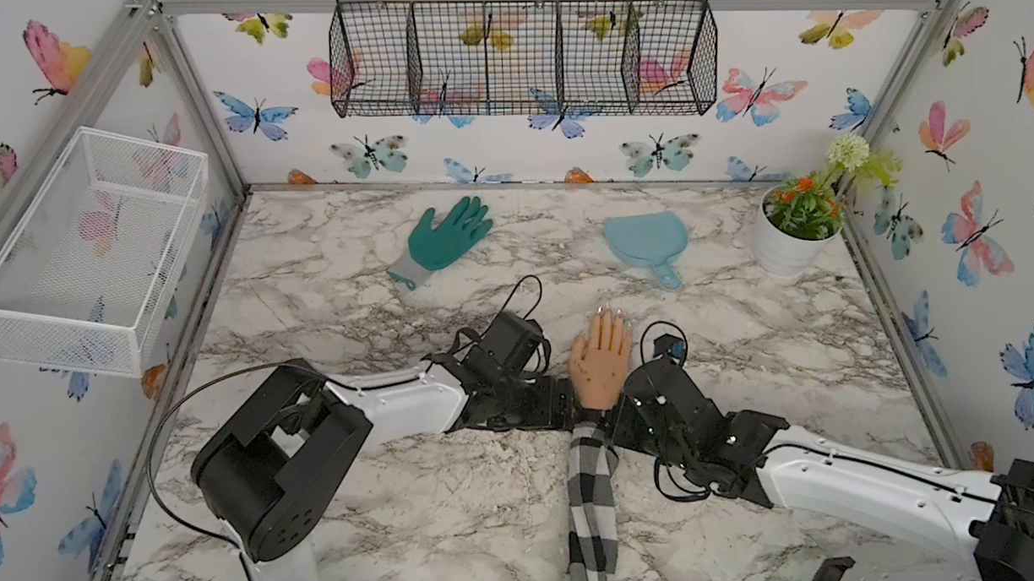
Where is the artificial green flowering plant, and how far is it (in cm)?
(794, 206), 97.3 cm
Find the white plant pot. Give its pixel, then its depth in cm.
(799, 232), 102.8 cm
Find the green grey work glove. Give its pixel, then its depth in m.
(432, 247), 1.135 m
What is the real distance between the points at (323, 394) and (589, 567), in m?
0.42
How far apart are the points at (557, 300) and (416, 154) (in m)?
0.40
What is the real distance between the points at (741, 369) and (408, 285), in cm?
55.4
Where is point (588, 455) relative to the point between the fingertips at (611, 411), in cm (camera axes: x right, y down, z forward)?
-3.5, 5.1, -2.8
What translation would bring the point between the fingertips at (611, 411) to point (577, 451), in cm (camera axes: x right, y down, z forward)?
-4.8, 4.8, -1.9
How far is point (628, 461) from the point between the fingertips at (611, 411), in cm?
8.8
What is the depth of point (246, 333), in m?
1.03
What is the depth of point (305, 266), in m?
1.12
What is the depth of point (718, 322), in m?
1.05
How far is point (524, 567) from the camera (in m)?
0.81
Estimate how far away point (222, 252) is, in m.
1.19
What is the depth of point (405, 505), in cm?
85.8
